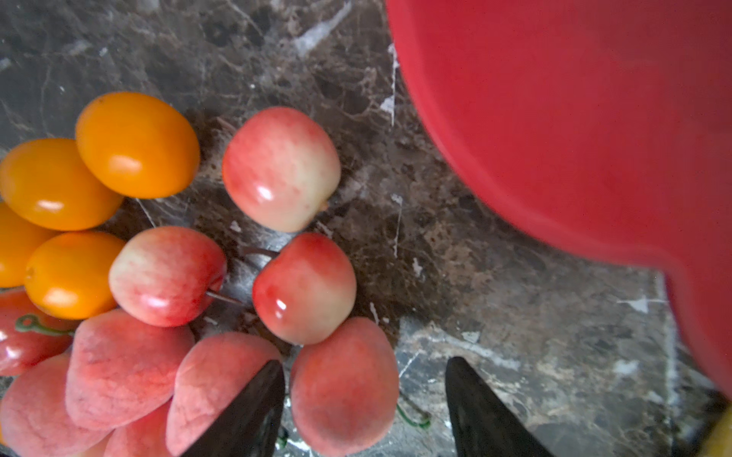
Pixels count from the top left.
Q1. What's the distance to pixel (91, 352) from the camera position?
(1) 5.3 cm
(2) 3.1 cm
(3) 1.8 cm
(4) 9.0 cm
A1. (4)

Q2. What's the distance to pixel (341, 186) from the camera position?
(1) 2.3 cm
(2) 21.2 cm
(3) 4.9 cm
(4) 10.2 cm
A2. (4)

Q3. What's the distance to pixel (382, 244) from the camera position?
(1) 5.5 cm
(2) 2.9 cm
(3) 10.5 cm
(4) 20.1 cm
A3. (3)

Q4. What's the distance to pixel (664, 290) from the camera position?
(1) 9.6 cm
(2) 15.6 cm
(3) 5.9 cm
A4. (1)

